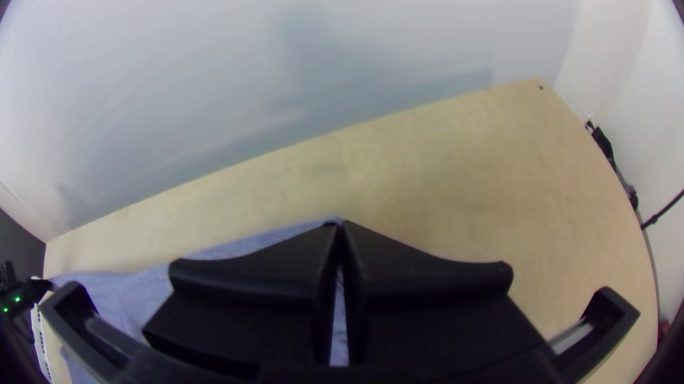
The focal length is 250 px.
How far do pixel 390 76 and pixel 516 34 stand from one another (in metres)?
0.267

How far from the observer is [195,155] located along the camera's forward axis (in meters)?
0.368

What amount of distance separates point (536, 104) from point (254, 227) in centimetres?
32.9

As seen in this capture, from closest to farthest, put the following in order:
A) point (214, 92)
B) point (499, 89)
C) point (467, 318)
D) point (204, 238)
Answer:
point (467, 318) → point (204, 238) → point (499, 89) → point (214, 92)

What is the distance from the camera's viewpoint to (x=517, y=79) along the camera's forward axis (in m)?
0.406

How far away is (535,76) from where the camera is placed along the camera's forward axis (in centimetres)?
41.2

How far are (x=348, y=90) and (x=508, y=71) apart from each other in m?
0.335

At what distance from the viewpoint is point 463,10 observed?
274mm

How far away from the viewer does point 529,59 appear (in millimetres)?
367

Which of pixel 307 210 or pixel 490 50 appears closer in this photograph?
pixel 307 210

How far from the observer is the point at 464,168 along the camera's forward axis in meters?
0.194

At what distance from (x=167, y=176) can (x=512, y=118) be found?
55.3 cm

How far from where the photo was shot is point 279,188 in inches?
8.51

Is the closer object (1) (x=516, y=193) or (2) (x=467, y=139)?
(1) (x=516, y=193)

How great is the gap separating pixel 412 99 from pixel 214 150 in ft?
1.132

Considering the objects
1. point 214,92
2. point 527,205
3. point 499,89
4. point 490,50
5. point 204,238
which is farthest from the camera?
point 490,50

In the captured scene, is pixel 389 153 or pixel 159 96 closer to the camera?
pixel 389 153

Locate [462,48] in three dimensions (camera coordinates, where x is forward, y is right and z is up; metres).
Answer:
(0.330, 0.194, 0.185)

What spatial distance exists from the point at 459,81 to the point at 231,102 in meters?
0.374

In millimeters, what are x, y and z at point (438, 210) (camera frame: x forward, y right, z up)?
(179, 75, -37)

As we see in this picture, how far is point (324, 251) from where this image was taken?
6.4 centimetres

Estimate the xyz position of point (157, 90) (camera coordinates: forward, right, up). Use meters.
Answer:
(0.257, -0.256, 0.100)

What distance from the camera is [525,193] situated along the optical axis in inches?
6.61
